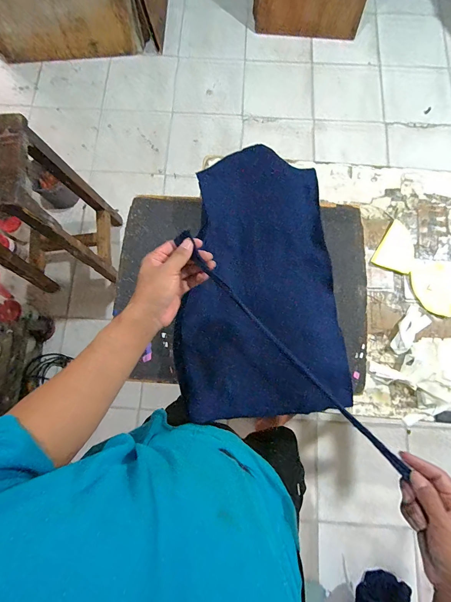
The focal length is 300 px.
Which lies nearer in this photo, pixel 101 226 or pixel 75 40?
pixel 101 226

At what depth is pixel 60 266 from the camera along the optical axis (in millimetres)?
1487

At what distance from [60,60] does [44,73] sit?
0.501 ft

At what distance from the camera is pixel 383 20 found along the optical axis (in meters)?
1.842

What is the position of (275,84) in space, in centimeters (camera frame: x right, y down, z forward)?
(29.8, -129.4, 180.9)

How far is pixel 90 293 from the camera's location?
1.526 m

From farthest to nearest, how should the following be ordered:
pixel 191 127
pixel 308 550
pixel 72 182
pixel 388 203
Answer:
1. pixel 191 127
2. pixel 308 550
3. pixel 72 182
4. pixel 388 203

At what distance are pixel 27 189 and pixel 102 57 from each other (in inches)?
62.00

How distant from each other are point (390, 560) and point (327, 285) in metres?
1.263

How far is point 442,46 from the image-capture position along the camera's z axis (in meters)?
1.822

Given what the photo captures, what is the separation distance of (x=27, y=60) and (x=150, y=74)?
705 mm

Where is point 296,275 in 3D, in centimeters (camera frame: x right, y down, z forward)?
(15.9, -5.8, 67.4)

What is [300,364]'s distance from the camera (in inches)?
25.04

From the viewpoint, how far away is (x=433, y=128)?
1.710m

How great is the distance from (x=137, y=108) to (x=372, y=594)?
2.578 metres

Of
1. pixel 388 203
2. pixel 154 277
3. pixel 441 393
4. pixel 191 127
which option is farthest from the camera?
pixel 191 127

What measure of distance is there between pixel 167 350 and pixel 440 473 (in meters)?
0.511

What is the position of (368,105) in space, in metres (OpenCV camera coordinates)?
(0.846, -1.156, 1.791)

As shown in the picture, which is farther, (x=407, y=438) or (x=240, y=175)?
(x=407, y=438)

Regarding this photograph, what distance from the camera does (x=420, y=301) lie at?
691 millimetres

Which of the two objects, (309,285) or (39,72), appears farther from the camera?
(39,72)

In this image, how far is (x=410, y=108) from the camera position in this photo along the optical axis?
1.770 meters

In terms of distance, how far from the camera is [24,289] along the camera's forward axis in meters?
1.518
